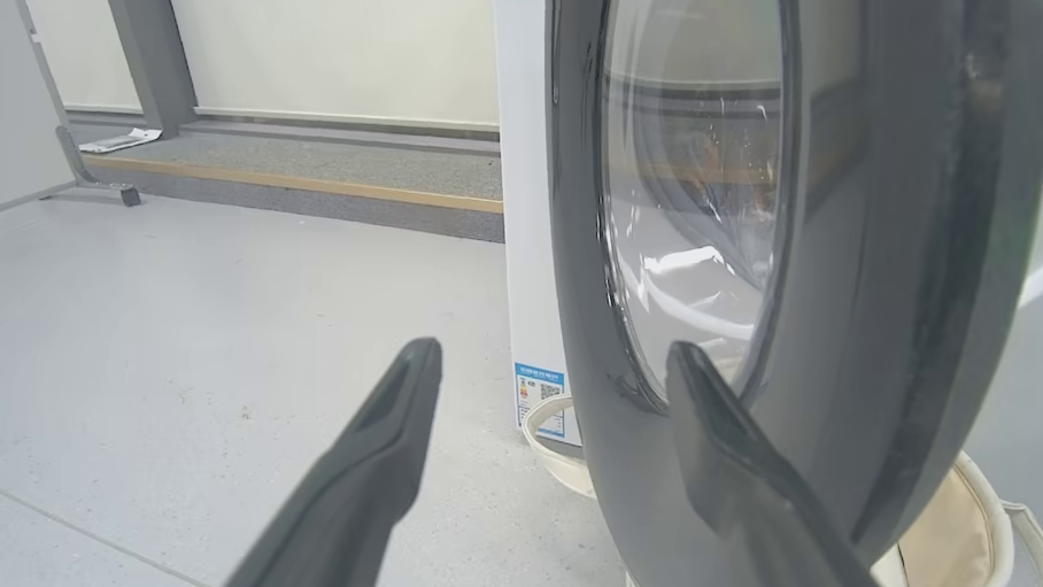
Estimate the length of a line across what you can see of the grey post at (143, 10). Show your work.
Real size: about 18.1 cm
Edge pixels: (113, 19), (170, 4)
Size in pixels = sqrt((170 - 113)^2 + (19 - 4)^2) = 59 px
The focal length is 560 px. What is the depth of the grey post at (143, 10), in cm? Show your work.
Distance from the camera = focal length * real size / size in pixels = 560 * 18.1 / 59 = 171.8 cm
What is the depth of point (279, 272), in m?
1.331
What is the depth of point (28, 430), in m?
0.832
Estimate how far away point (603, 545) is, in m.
0.640
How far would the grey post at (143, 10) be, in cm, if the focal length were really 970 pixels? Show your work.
Distance from the camera = focal length * real size / size in pixels = 970 * 18.1 / 59 = 297.6 cm
